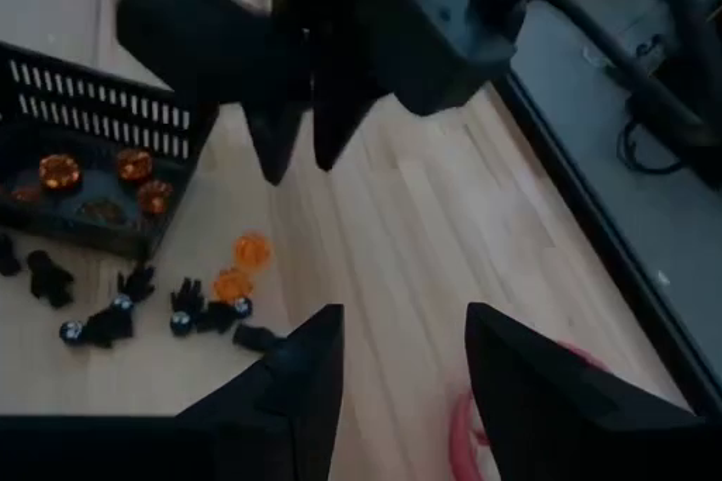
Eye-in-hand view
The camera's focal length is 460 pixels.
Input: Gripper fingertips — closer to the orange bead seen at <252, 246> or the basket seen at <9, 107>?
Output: The orange bead
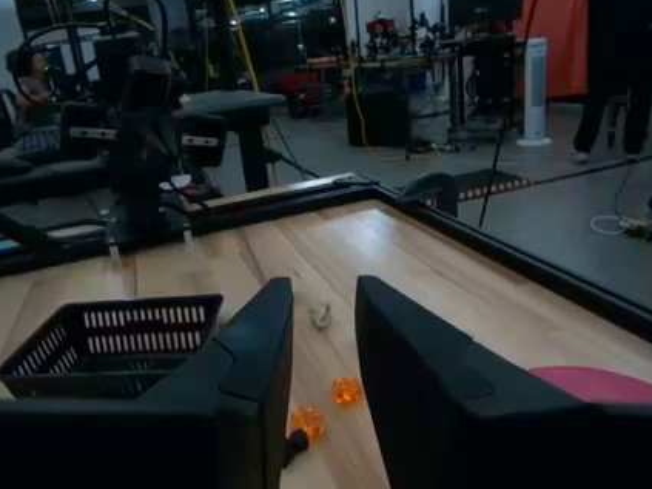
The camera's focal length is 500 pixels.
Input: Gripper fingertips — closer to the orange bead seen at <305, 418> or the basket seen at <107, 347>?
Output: The orange bead
